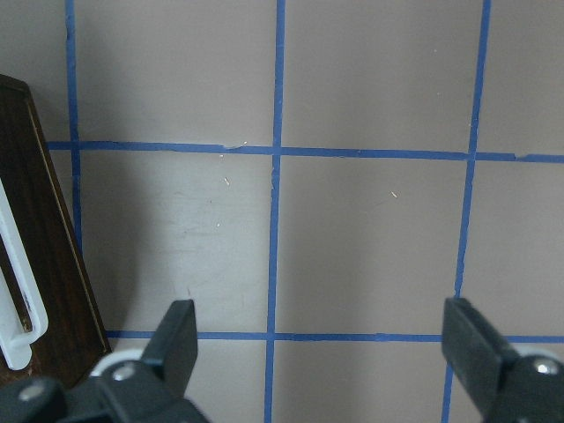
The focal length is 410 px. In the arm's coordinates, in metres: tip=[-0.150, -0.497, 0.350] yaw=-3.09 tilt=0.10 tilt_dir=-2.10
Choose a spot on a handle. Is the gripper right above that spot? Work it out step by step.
Handle: at (16, 341)
Spot straight below the gripper: (289, 206)
Error right in the image ≈ -0.232 m
Error up in the image ≈ -0.088 m
Image right, in the arm's axes = (cos(yaw), sin(yaw)) = (cos(-3.09), sin(-3.09)) = (-0.999, -0.052)
Image up, in the arm's axes = (-sin(yaw), cos(yaw)) = (0.052, -0.999)
Move = error right · image right + error up · image up = -0.232 · (-0.999, -0.052) + (-0.088) · (0.052, -0.999) = (0.227, 0.100) m
New position = tip + move = (-0.150, -0.497) + (0.227, 0.100) = (0.077, -0.397) m
Distance to move = √(0.227² + 0.100²) = 0.248 m
Lined up (within 0.02 m)? 0.248 ≥ 0.02, so no
